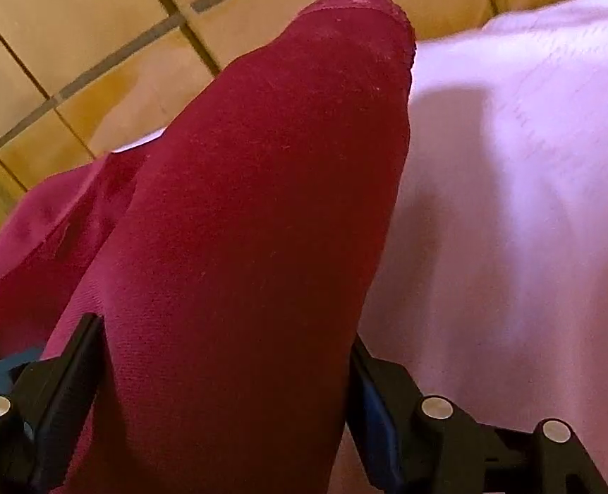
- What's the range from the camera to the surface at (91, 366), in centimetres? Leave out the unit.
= 8.8
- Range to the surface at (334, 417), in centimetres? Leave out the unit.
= 9.8
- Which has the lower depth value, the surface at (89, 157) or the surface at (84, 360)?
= surface at (84, 360)
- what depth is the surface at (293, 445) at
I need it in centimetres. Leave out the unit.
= 8.9
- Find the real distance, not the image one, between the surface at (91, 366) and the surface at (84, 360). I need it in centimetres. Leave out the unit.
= 0.4
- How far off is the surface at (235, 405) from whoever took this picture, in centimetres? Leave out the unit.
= 8.7
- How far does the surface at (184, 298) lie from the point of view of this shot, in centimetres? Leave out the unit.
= 9.6
